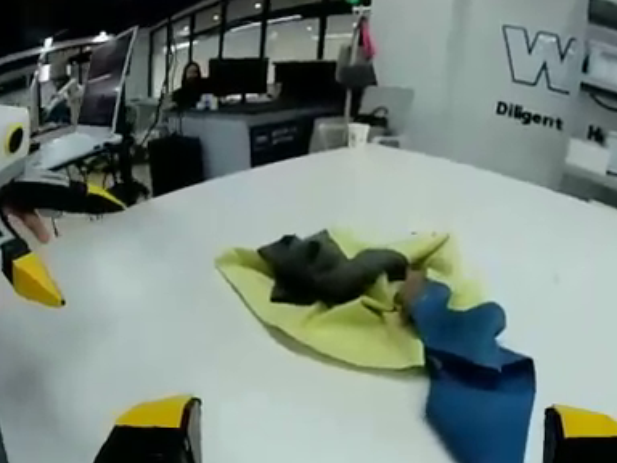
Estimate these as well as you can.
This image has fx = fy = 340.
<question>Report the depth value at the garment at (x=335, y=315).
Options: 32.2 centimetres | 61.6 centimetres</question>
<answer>32.2 centimetres</answer>
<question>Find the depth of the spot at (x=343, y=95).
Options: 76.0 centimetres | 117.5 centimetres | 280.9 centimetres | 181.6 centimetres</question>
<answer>280.9 centimetres</answer>
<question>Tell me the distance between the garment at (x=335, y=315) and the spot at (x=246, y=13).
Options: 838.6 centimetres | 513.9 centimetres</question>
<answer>513.9 centimetres</answer>
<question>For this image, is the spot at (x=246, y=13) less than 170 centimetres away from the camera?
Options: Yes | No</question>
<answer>No</answer>
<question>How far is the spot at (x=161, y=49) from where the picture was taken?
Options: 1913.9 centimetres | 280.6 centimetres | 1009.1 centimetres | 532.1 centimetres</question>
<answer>532.1 centimetres</answer>
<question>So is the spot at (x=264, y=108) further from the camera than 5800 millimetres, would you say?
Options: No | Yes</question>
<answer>No</answer>
